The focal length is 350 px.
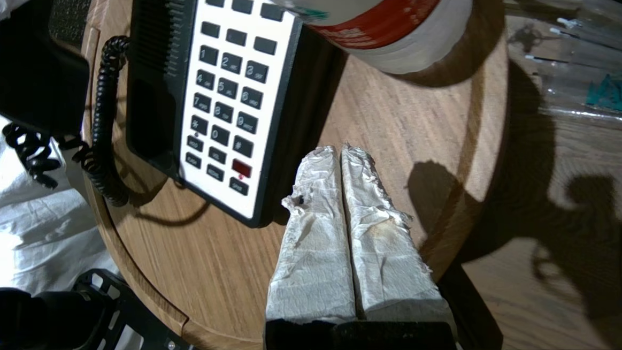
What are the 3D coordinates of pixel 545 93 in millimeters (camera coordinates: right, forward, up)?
(428, 626, 149)

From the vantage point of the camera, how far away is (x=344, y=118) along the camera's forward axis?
0.713 feet

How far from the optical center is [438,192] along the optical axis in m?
0.19

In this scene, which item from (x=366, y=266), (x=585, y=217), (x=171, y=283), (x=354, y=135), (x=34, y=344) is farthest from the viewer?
(x=585, y=217)

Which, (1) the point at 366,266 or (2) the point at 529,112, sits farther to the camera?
(2) the point at 529,112

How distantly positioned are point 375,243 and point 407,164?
123 millimetres

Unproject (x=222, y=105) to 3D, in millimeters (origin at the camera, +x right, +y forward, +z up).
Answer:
(-55, 213, 43)

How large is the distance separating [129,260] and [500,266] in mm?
690

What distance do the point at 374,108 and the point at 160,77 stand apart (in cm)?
15.0

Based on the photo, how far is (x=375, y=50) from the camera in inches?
5.73

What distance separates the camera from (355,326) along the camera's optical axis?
0.07m

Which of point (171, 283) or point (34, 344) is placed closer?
point (171, 283)

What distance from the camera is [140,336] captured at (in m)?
0.52

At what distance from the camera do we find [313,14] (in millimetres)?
108

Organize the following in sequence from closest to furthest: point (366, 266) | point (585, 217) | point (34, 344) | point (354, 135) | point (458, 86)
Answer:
point (366, 266) < point (458, 86) < point (354, 135) < point (34, 344) < point (585, 217)

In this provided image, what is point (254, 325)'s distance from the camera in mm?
265

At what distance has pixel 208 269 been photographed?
0.946ft

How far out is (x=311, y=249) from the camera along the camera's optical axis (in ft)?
0.28

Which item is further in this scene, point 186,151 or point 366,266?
point 186,151

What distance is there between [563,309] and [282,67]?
2.503 ft

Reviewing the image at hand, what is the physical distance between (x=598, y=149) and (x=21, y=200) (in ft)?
3.14

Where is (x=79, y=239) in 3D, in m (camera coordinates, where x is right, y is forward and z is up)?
(-0.417, 0.609, -0.116)

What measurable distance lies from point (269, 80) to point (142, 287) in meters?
0.25
